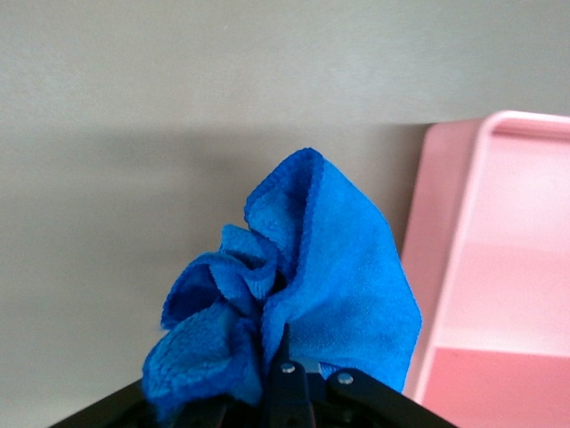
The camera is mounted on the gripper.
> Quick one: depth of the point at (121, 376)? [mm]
363 mm.
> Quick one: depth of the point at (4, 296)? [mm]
333 mm.
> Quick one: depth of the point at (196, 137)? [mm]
289 mm.
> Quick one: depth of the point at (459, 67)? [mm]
273 mm.
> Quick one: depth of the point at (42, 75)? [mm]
274 mm.
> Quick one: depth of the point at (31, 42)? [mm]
266 mm.
